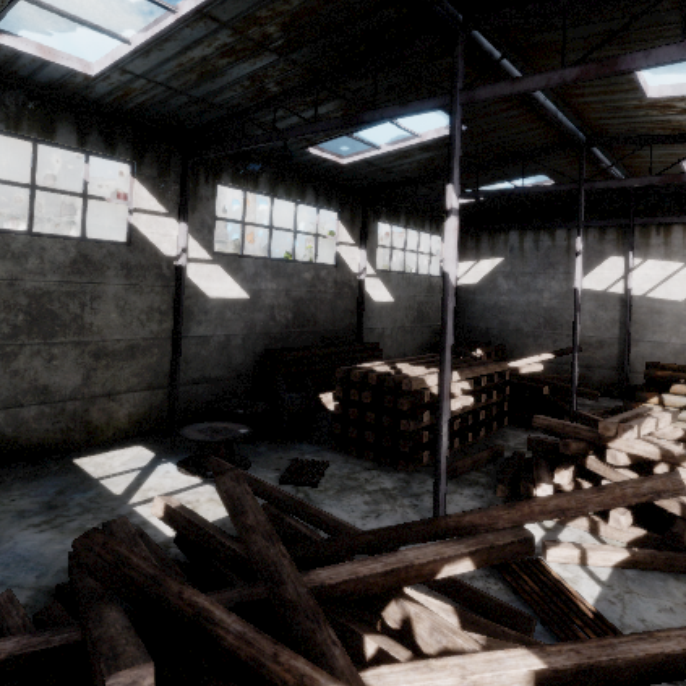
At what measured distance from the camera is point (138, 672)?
9.19ft

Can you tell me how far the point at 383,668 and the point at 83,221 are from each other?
439 inches

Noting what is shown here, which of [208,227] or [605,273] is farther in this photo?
[605,273]

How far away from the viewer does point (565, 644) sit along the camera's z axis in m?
4.30

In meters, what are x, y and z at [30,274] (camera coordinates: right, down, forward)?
(-6.65, -1.51, 11.02)

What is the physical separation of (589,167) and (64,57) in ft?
53.3

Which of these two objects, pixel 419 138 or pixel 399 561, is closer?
pixel 399 561

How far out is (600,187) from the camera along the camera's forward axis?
46.9ft

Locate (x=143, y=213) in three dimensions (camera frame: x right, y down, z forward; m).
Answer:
(-4.99, -3.32, 12.77)

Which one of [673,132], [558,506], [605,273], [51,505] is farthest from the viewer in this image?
[605,273]

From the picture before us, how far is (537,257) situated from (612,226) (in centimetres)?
332

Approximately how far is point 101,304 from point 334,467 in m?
6.65

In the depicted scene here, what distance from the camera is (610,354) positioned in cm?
2175

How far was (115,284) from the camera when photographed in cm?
1249

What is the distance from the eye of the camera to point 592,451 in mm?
9586

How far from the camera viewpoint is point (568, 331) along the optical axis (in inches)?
895

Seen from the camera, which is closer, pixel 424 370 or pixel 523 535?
pixel 523 535

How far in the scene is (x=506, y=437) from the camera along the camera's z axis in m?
15.2

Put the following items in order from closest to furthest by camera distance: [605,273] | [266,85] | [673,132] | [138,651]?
[138,651] → [266,85] → [673,132] → [605,273]

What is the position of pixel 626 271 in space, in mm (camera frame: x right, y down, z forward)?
(11735, -3048, 21069)

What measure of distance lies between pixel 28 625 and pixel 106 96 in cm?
1017

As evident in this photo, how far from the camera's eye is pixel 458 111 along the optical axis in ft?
27.6

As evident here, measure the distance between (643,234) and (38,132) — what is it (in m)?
21.2
